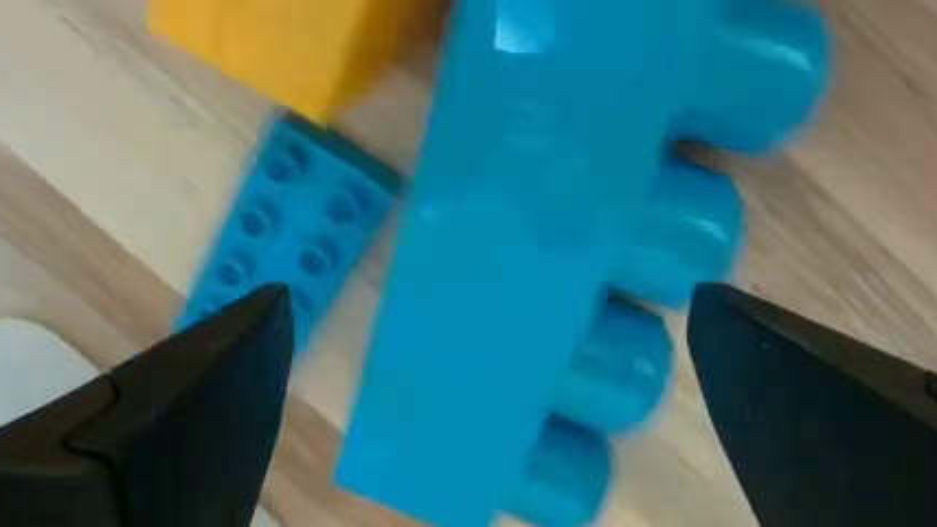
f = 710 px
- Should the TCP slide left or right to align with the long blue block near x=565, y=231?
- Right
